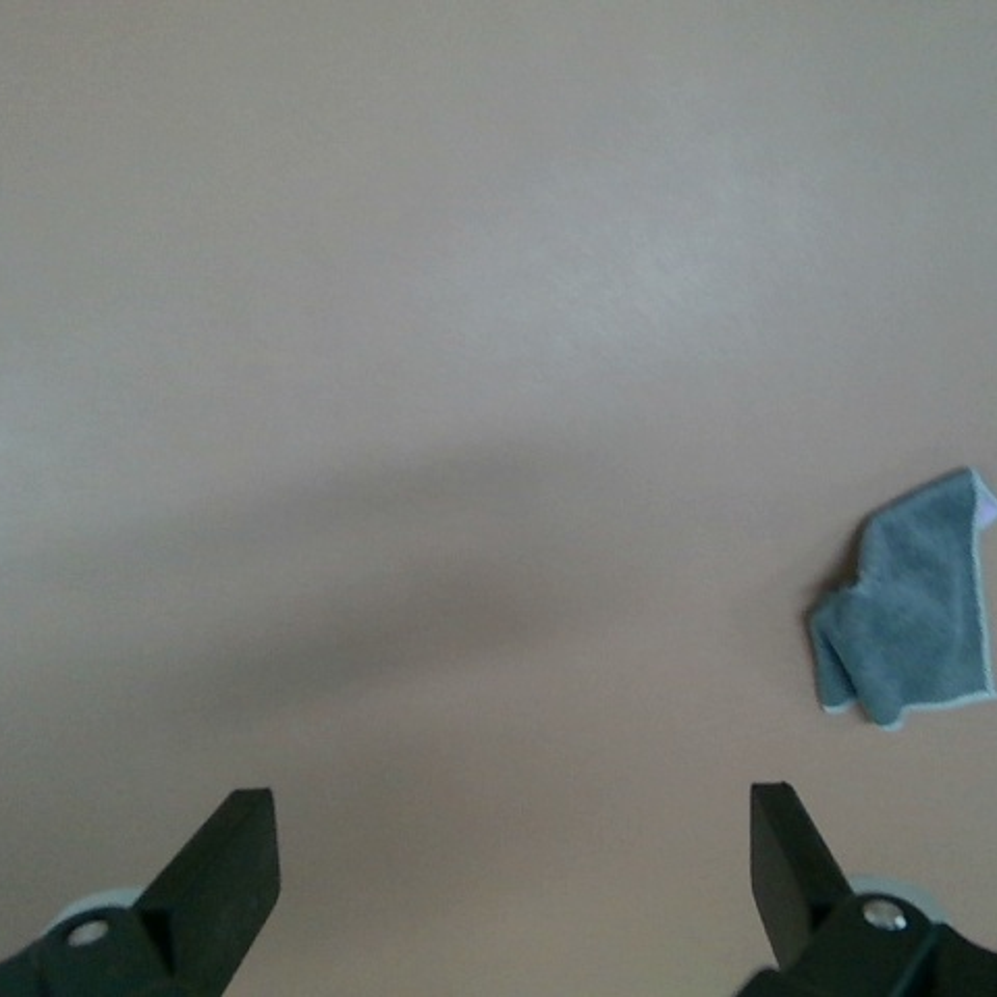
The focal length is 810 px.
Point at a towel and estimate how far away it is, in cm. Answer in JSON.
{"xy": [900, 638], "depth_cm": 59.3}
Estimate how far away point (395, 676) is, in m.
0.587
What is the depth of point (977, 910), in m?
0.644
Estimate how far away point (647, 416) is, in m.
0.565
